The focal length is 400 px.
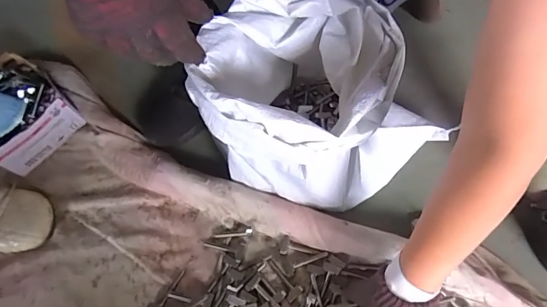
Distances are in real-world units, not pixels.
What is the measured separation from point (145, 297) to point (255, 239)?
0.16 m

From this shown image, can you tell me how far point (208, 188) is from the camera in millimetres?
593

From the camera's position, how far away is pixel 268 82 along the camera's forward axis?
0.55m

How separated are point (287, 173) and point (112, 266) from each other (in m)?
0.30

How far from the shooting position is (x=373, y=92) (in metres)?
0.43

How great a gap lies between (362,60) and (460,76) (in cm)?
27.1

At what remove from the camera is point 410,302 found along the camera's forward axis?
1.378 ft

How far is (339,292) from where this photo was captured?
1.755 feet

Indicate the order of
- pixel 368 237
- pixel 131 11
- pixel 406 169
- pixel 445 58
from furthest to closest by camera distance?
pixel 445 58
pixel 406 169
pixel 368 237
pixel 131 11

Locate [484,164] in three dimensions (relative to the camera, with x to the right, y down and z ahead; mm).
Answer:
(170, 9, 309)

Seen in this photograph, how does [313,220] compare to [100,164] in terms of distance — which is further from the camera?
[100,164]

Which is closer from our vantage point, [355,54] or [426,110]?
[355,54]

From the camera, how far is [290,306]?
0.54 m

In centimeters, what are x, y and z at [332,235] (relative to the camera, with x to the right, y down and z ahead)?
(8.0, 10.9, 54.4)

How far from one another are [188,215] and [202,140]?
0.12 metres

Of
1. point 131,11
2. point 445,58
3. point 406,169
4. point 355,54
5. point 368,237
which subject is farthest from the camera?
point 445,58

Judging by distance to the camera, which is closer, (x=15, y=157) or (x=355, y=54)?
(x=355, y=54)

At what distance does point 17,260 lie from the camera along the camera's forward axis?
638mm

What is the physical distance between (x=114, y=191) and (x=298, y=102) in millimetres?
317

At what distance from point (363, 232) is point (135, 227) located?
332 mm

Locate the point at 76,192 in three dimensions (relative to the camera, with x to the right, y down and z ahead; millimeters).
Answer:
(-301, 58, 669)

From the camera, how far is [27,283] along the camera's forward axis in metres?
0.62

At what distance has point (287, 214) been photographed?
1.843 ft
